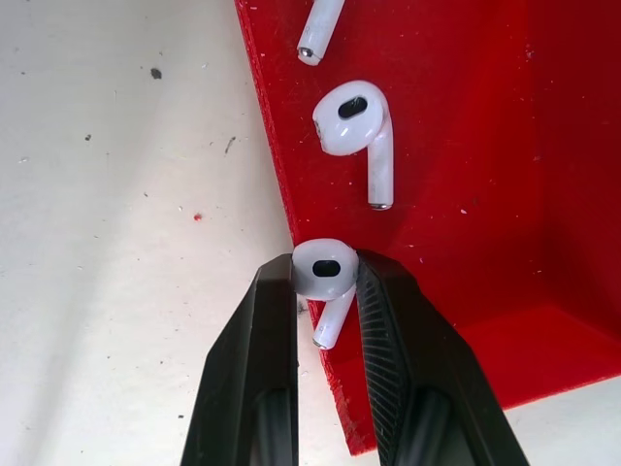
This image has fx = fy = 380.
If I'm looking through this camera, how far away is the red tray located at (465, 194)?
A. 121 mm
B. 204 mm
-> A
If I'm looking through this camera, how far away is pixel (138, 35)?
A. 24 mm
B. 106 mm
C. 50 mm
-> B
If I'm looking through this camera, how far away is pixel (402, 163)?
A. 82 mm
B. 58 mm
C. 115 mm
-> C
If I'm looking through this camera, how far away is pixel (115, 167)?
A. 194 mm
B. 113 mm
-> B
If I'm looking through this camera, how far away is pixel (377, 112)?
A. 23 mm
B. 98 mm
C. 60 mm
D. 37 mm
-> B
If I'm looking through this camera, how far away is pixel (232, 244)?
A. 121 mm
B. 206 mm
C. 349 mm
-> A
